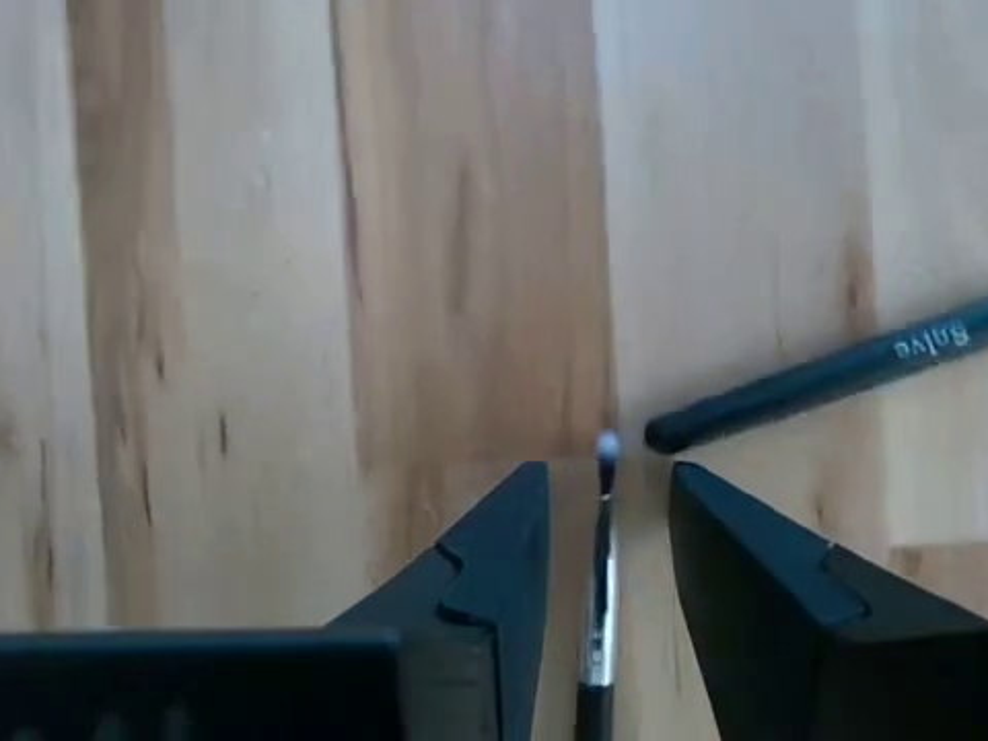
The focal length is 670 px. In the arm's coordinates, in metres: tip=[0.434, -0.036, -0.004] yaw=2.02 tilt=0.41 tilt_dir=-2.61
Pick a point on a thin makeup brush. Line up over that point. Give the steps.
Thin makeup brush: pixel (602, 577)
Spot straight below the gripper: (622, 487)
Gap right in the image ≈ -0.004 m
Gap up in the image ≈ -0.015 m
Image right, in the arm's axes = (cos(yaw), sin(yaw)) = (cos(2.02), sin(2.02)) = (-0.434, 0.901)
Image up, in the arm's axes = (-sin(yaw), cos(yaw)) = (-0.901, -0.434)
Move = gap right × image right + gap up × image up = -0.004 × (-0.434, 0.901) + (-0.015) × (-0.901, -0.434) = (0.015, 0.003) m
Goal = tip + move = (0.434, -0.036) + (0.015, 0.003) = (0.449, -0.033) m
Length of the move = √(0.015² + 0.003²) = 0.015 m
Lined up already (within 0.02 m)? 0.015 < 0.02, so yes
